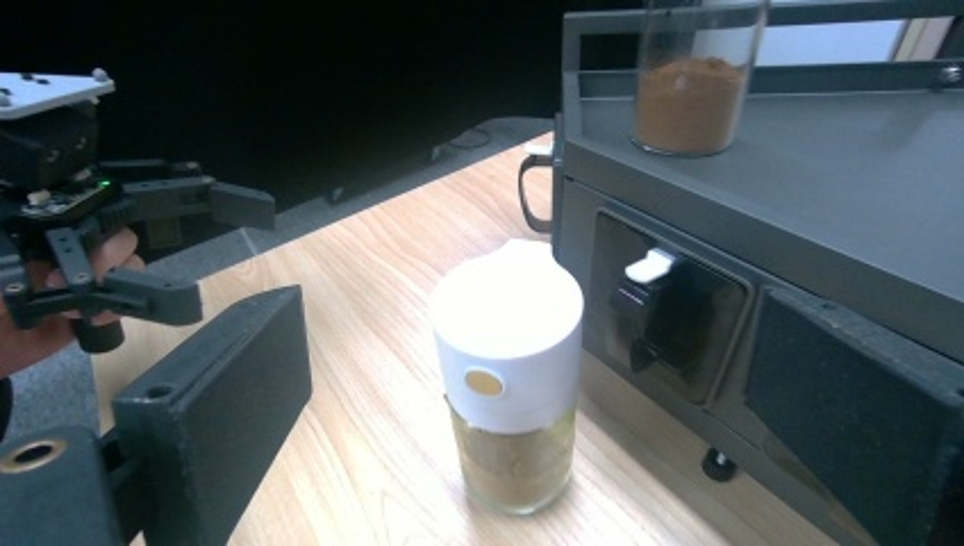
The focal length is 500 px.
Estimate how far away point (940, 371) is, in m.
0.065
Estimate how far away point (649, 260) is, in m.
0.235
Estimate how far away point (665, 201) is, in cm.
23.5
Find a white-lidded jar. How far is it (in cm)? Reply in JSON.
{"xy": [508, 301], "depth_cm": 21.1}
